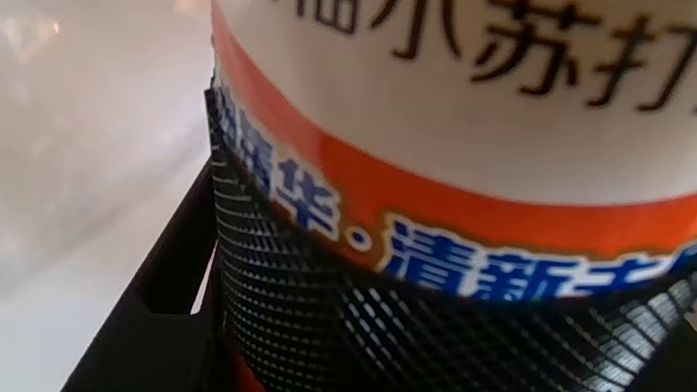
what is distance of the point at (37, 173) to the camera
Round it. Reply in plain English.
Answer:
The picture puts the point at (37, 173) at a depth of 40 centimetres.
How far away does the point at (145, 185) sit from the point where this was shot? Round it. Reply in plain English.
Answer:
The distance between the lens and the point at (145, 185) is 45 centimetres.
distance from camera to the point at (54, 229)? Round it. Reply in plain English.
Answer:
The camera sees the point at (54, 229) at a depth of 42 centimetres.
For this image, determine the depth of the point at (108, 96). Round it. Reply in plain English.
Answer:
From the lens, the point at (108, 96) is about 41 centimetres away.
